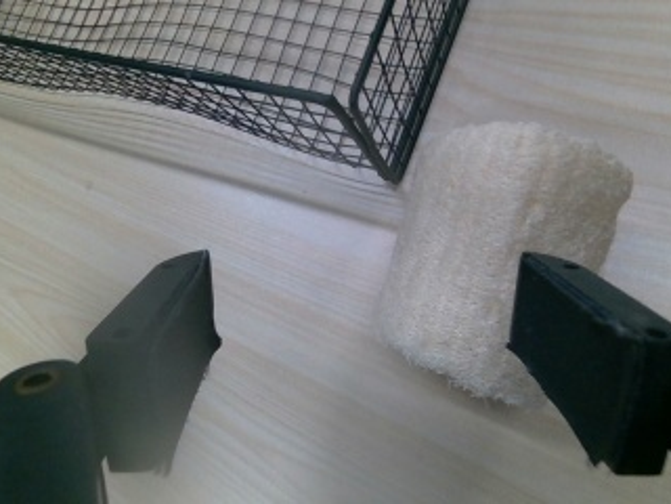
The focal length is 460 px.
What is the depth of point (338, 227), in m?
0.213
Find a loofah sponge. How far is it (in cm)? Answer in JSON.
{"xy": [518, 190], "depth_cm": 12.6}
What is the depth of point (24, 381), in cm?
6.4
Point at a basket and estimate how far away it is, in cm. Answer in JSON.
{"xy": [311, 72], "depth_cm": 23.2}
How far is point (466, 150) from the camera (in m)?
0.135
